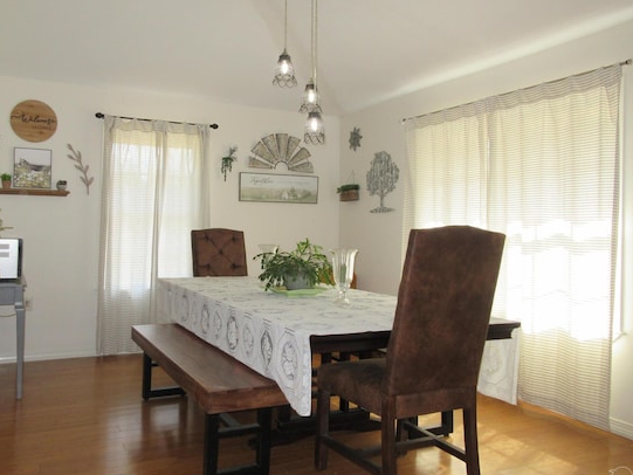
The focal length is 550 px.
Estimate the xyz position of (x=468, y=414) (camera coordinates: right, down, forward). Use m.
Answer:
(0.61, 0.72, 2.25)

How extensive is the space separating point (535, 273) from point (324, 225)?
258 cm

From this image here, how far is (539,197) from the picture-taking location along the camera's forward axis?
352cm

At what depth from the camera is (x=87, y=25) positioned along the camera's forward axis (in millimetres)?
3834

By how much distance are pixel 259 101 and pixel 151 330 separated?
2.64 m

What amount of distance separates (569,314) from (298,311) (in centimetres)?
181

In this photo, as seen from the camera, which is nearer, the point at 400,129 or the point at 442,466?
the point at 442,466

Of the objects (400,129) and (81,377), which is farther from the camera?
(400,129)

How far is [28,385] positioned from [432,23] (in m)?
3.69

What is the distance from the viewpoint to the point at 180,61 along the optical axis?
14.4ft

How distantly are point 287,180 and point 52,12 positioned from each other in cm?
257

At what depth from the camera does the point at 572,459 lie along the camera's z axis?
9.04ft

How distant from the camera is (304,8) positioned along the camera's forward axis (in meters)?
3.80

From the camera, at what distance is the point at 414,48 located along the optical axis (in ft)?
13.2

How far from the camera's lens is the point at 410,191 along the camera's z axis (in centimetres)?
464

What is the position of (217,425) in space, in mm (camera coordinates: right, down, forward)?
(-424, 798, 2332)

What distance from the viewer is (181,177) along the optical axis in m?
4.92

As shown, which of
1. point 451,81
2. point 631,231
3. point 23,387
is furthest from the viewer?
point 451,81

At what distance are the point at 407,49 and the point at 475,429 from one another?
2843 mm

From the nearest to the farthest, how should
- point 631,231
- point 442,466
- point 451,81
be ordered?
point 442,466 < point 631,231 < point 451,81

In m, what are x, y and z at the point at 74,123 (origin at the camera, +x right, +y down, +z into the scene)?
(-2.05, -0.97, 4.55)

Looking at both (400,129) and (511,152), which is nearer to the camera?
(511,152)

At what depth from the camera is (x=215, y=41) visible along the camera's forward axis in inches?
166
